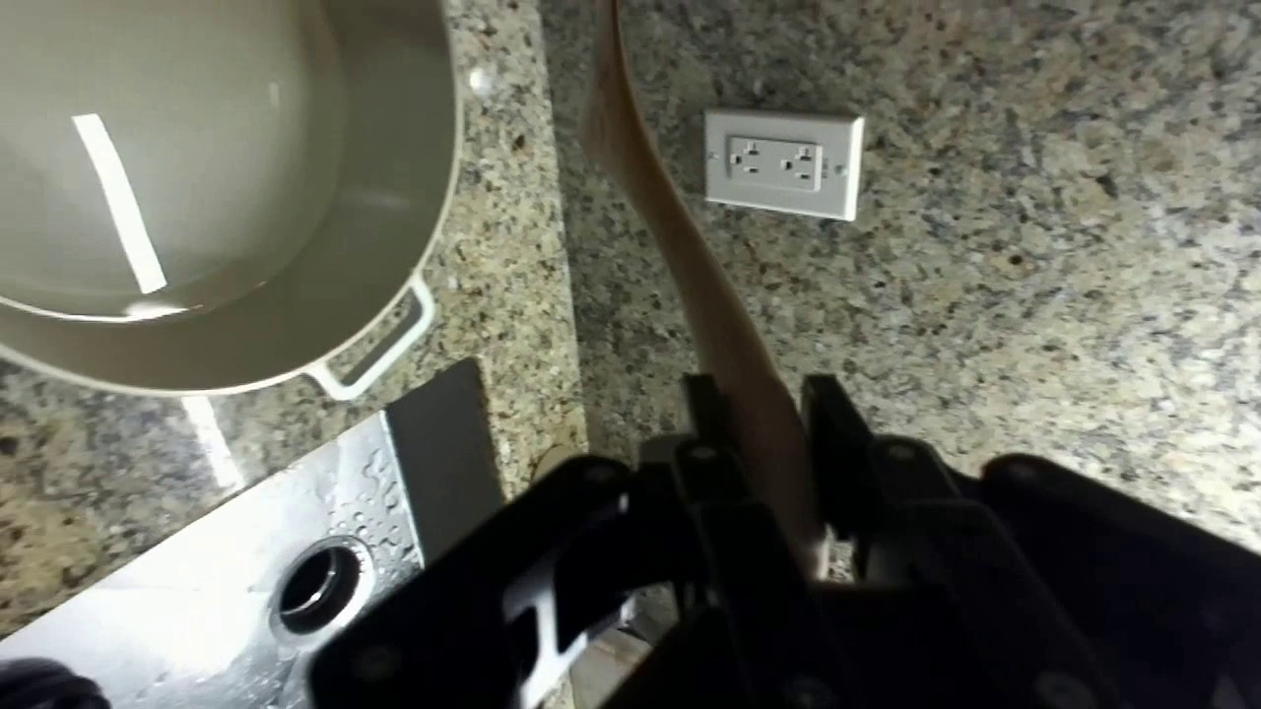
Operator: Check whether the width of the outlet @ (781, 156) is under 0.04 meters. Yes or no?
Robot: no
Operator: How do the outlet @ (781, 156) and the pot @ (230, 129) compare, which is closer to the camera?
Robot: the pot
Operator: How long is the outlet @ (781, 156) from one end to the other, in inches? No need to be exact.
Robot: about 4 inches
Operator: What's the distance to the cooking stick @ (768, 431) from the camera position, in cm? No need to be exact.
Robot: about 15 centimeters
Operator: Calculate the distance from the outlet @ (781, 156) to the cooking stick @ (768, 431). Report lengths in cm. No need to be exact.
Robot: about 39 centimeters
